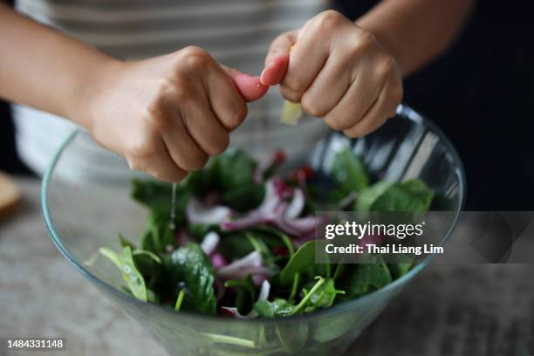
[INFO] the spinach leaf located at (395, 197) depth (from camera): 628 mm
